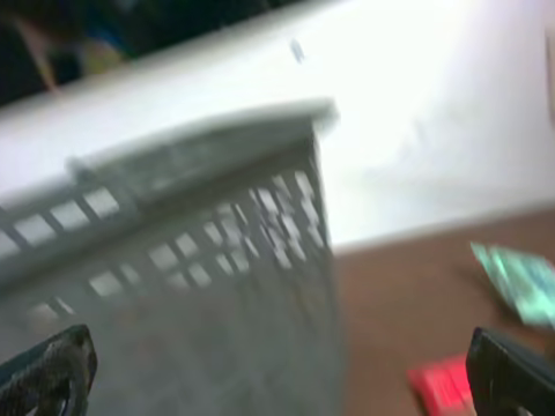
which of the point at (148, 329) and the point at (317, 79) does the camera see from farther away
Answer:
the point at (317, 79)
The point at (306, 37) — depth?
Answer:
About 0.554 metres from the camera.
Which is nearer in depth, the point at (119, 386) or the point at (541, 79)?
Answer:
That's the point at (119, 386).
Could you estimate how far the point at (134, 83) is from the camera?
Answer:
0.603 metres, roughly.
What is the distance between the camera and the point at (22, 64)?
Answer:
I'd say 0.643 metres.
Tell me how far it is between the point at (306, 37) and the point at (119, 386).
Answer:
Somewhere around 0.511 metres.
